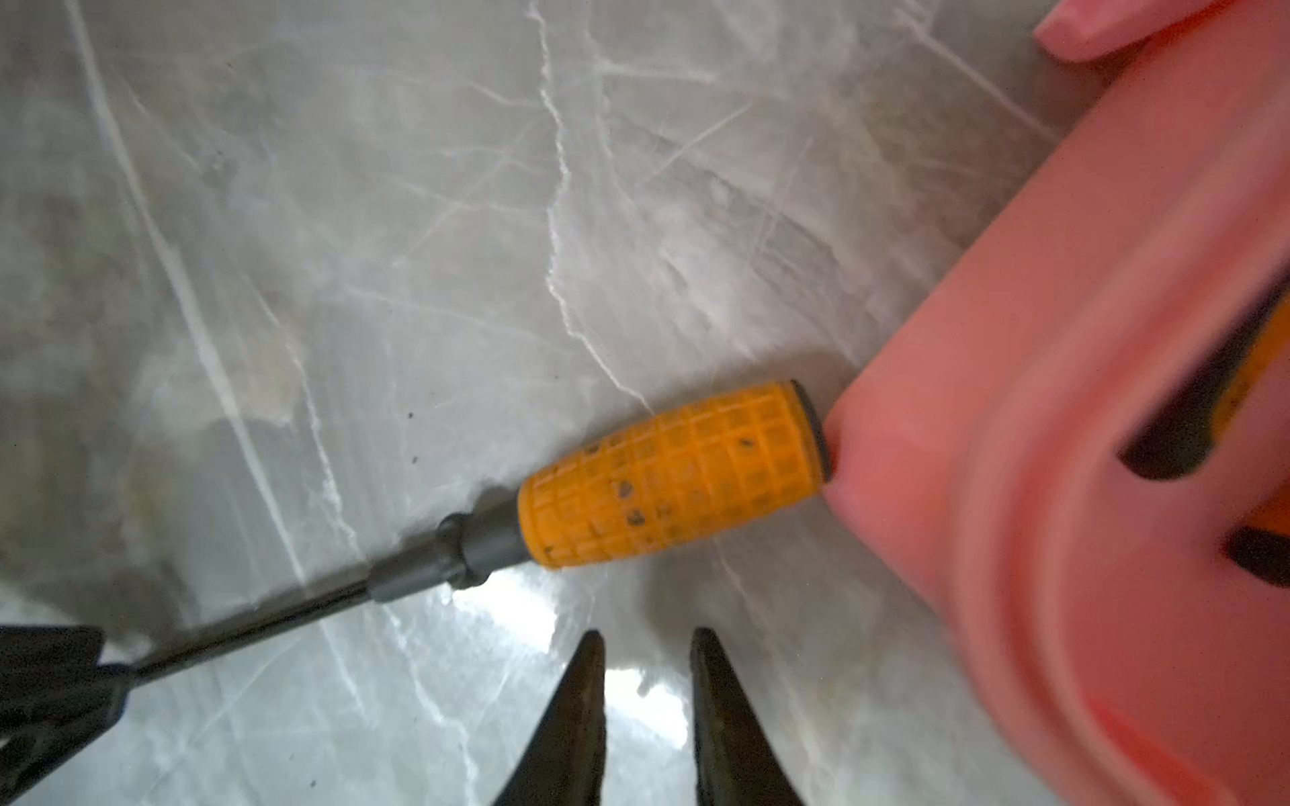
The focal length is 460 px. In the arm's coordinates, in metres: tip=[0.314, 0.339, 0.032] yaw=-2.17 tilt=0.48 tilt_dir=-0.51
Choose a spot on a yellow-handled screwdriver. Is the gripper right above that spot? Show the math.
Yellow-handled screwdriver: pixel (723, 460)
Going straight down, the gripper lands at: (642, 614)
Gap right in the picture: about 0.017 m
Gap up in the picture: about 0.039 m
Picture right, in the arm's axes = (cos(yaw), sin(yaw)) = (cos(-2.17), sin(-2.17)) = (-0.564, -0.826)
Picture up, in the arm's axes = (-sin(yaw), cos(yaw)) = (0.826, -0.564)
Move = gap right * picture right + gap up * picture up = 0.017 * (-0.564, -0.826) + 0.039 * (0.826, -0.564) = (0.023, -0.036) m
Target = tip + move = (0.314, 0.339) + (0.023, -0.036) = (0.337, 0.303) m
Length of the move = sqrt(0.023^2 + (-0.036)^2) = 0.043 m
Lined up (within 0.02 m)? 0.043 >= 0.02, so no
